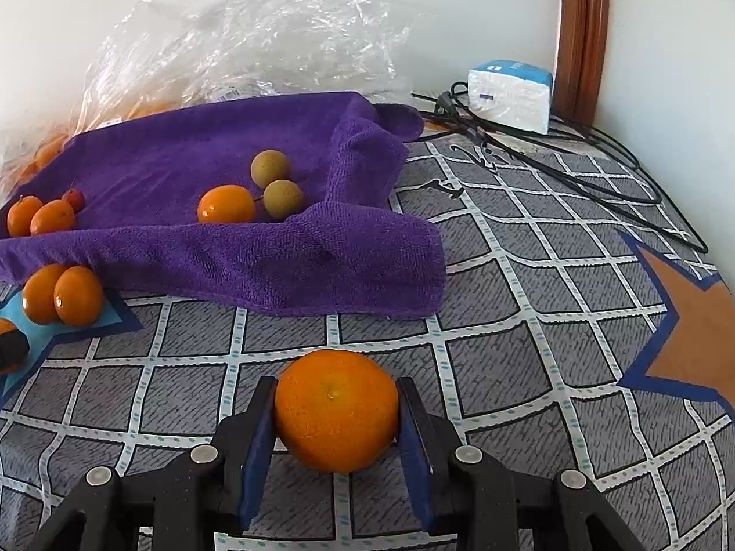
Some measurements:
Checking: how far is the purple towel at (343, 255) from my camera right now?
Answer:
That's 5.6 inches.
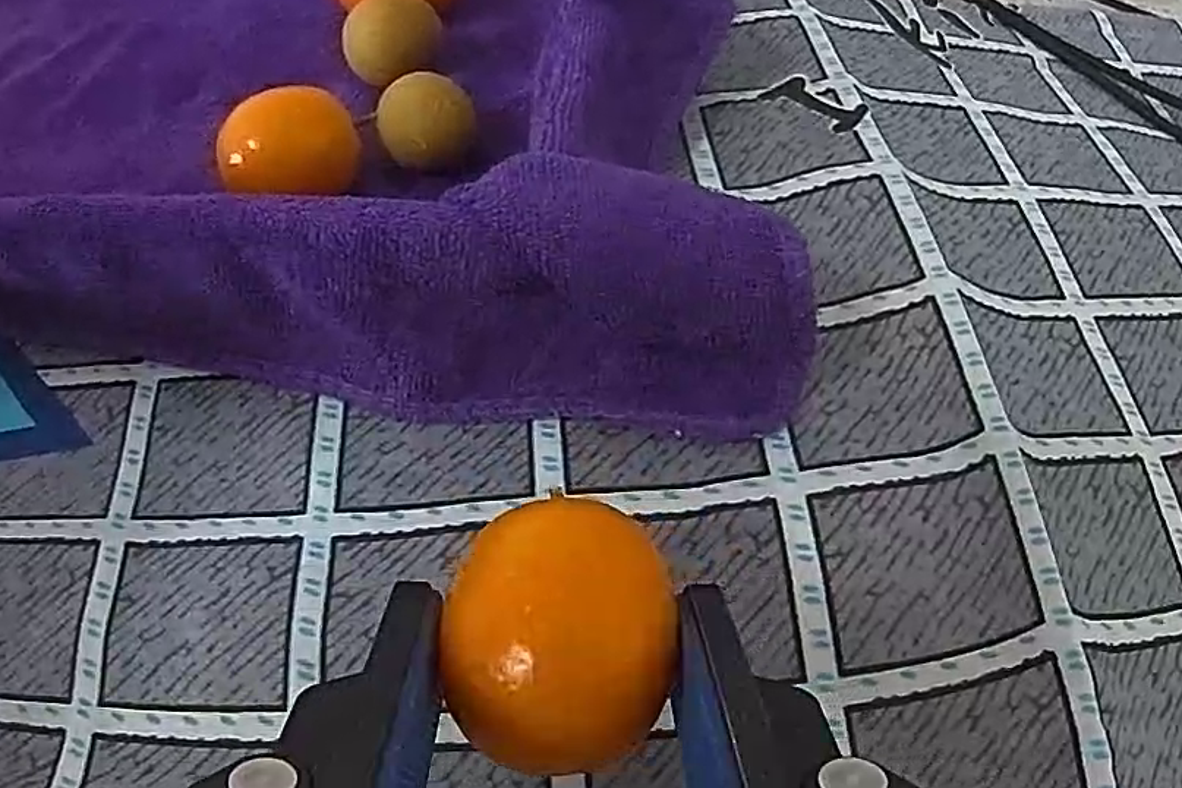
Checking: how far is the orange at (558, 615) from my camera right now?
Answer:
That's 4.0 inches.
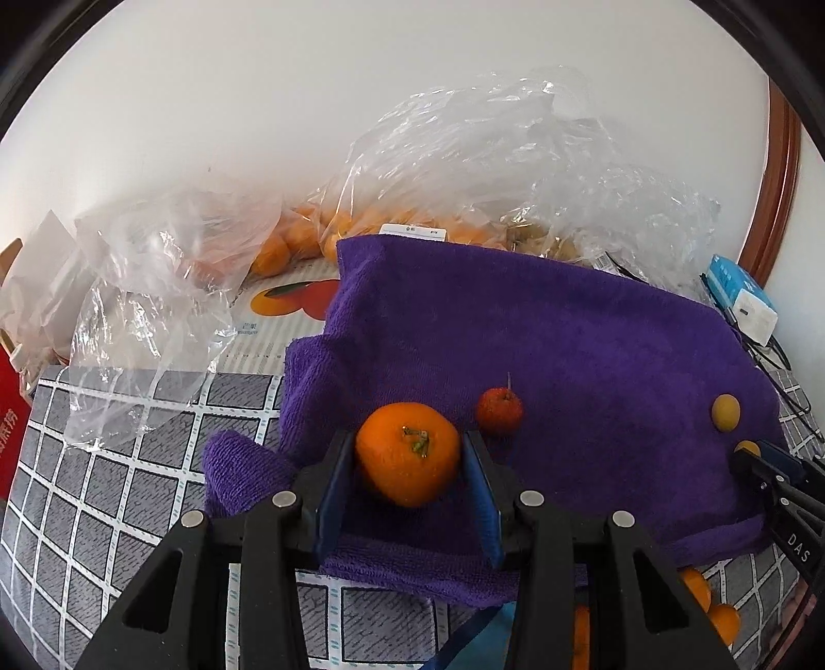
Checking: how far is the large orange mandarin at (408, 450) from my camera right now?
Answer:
That's 4.1 inches.
